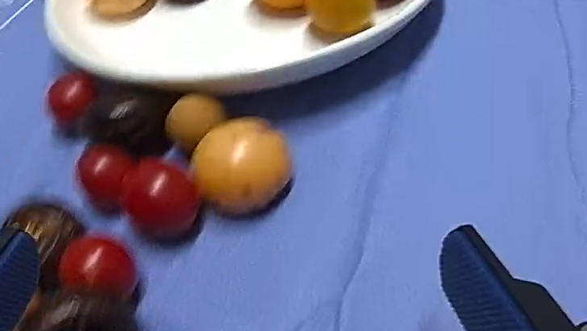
[request] Which vertical rule-of-thirds line is the red fruit at (158, 198) nearer to: right or left?
[reply] Left
[request] Should someone behind the camera, looking the same way, grab the red fruit at (158, 198) with their right or left hand to avoid reaching across their body?
[reply] Left
